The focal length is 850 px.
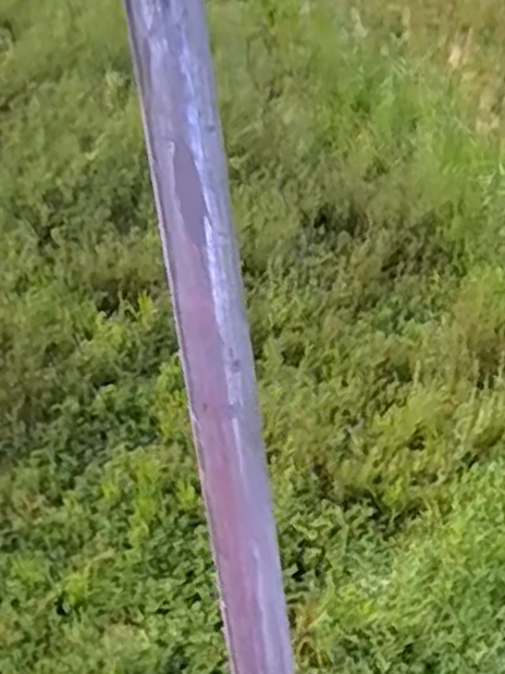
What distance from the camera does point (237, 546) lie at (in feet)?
1.924

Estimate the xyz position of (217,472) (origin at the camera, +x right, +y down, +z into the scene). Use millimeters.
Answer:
(-23, 92, 574)

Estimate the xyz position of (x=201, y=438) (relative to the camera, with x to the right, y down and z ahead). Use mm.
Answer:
(-34, 69, 575)

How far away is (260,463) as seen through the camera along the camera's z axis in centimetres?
58.1

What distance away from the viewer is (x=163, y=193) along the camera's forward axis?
54.2 cm

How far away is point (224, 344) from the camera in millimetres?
544

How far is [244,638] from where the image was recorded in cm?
59.5

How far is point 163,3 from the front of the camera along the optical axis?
51.2 cm

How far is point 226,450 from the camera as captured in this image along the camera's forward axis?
57.0 centimetres

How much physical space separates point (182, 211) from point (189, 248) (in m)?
0.024

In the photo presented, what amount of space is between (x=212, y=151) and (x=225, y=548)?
0.265m

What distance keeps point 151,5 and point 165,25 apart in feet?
0.050

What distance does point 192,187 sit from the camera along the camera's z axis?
1.755 ft

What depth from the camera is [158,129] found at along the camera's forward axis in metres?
0.519

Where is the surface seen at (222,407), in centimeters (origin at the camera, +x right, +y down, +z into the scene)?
(-1.9, 4.7, 55.9)
